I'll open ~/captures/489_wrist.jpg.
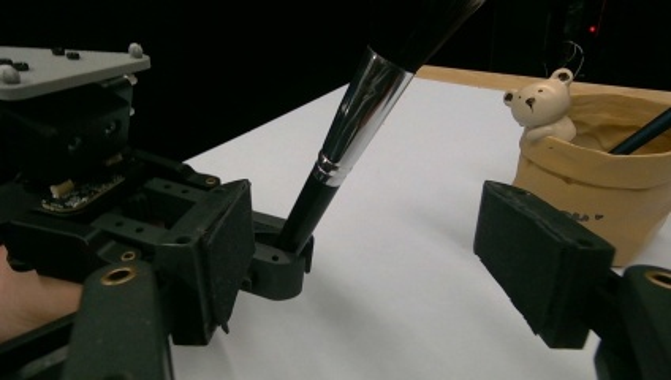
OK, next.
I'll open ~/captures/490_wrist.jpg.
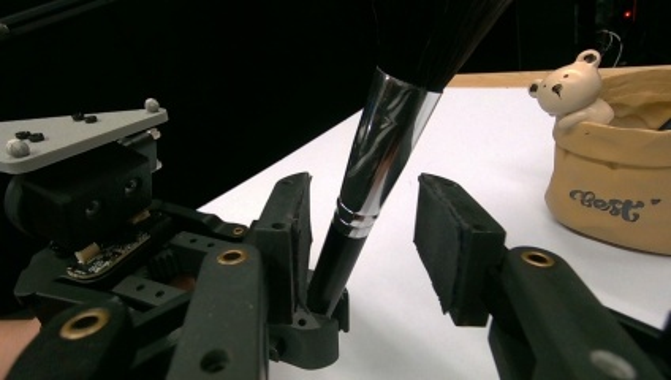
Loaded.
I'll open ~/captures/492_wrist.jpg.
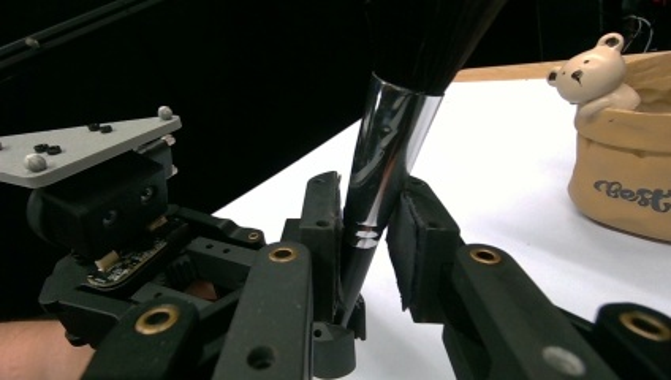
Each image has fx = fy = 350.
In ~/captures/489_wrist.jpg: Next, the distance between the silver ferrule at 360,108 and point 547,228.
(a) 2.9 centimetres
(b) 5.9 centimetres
b
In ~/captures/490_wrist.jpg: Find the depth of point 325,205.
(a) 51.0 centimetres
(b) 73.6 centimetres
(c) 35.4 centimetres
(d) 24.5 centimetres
c
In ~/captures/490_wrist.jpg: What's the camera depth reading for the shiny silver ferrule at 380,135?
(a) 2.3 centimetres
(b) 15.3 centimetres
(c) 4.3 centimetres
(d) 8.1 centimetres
d
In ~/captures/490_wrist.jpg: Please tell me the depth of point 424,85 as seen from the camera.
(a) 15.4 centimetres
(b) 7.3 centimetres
b
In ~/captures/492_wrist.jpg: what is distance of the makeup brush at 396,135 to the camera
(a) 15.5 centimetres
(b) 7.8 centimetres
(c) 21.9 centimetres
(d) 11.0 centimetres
b
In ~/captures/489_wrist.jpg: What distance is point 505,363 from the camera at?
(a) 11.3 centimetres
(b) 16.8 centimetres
b
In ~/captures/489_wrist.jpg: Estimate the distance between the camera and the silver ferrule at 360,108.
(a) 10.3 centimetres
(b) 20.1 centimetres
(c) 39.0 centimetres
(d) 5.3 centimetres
a
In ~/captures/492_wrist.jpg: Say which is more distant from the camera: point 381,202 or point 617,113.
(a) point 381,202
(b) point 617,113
b
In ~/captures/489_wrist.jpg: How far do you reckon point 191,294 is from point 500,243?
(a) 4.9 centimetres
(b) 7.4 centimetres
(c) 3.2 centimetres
b
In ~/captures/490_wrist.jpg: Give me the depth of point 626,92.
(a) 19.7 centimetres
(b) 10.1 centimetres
a
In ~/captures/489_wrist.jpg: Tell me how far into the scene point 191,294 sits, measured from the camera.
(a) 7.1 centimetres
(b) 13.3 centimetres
a
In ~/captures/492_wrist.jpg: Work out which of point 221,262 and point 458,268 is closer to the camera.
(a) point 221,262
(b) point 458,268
b
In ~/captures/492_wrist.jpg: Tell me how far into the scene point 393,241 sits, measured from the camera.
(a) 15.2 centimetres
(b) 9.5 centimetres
b
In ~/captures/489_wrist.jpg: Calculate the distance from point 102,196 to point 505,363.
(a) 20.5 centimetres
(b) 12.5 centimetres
a
